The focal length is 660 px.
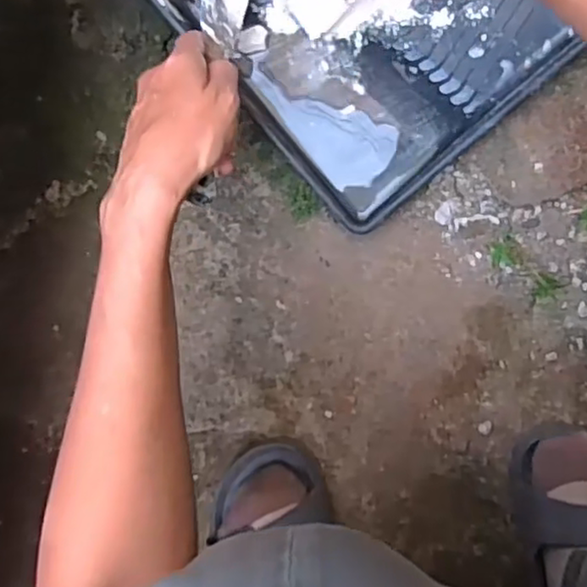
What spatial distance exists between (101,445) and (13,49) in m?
0.358

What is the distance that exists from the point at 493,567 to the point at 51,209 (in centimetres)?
47.4

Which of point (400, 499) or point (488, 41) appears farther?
point (400, 499)

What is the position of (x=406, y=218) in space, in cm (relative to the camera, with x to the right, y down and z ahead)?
(9.8, -6.8, 55.7)

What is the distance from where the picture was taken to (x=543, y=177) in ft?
1.725

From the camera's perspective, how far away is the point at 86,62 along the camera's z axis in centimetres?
53.4

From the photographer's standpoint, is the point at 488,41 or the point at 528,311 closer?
the point at 488,41

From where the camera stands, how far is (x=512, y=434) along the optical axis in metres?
0.580

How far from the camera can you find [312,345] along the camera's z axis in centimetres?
57.5

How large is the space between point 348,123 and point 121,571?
0.345 meters

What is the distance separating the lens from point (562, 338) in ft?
1.855

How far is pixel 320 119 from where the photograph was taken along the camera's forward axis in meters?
0.523

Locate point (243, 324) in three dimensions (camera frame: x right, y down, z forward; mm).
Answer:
(-39, 20, 575)

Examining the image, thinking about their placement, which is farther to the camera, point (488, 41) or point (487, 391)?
point (487, 391)

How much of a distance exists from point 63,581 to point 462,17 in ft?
1.477

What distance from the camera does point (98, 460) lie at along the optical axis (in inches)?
13.57

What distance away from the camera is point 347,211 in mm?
518

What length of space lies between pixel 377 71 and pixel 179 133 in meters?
0.229

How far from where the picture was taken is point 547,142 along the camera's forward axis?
1.695 ft

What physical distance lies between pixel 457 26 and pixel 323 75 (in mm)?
115

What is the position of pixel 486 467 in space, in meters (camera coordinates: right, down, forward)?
(0.165, 0.139, 0.585)
